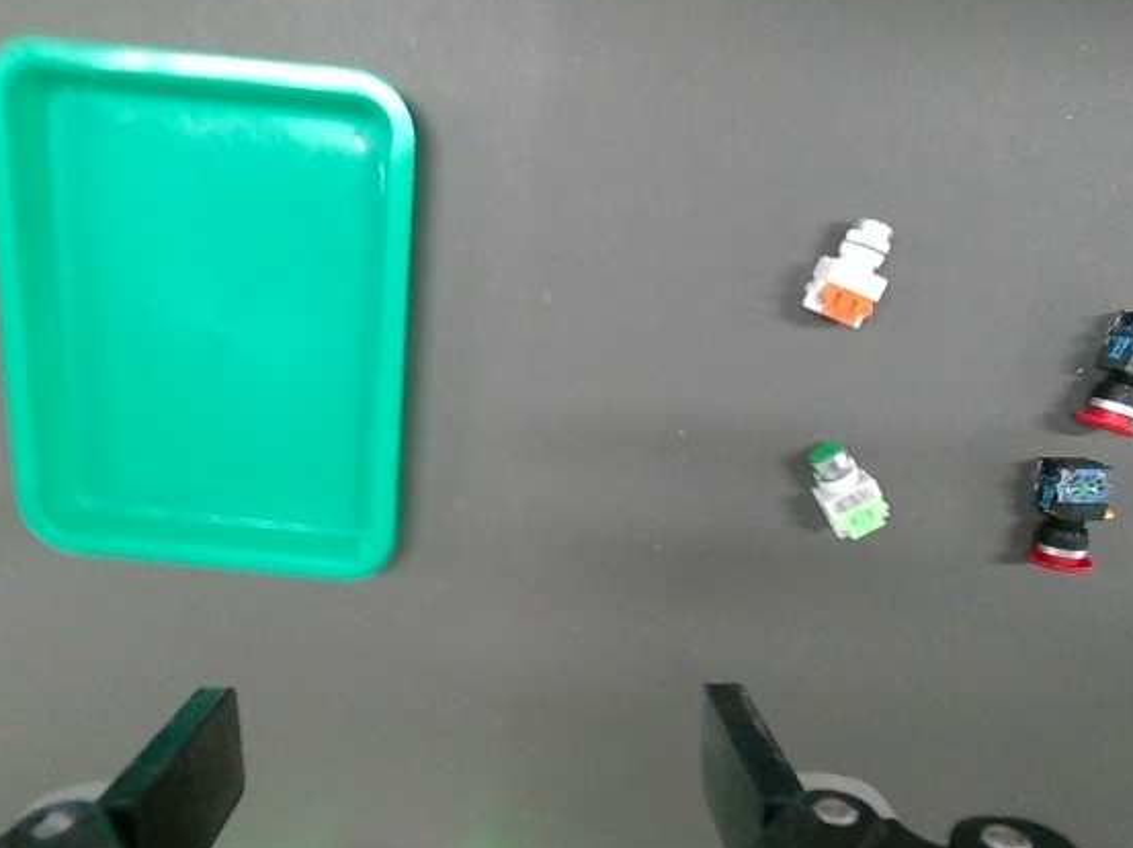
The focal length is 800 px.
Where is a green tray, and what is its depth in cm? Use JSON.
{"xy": [201, 308], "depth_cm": 53.5}
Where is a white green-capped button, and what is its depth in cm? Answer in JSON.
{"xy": [847, 494], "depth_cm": 53.2}
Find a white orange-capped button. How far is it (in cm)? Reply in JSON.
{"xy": [847, 279], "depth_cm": 49.4}
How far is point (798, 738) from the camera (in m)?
0.62
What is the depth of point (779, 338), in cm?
53.3
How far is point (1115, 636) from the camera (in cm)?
58.7
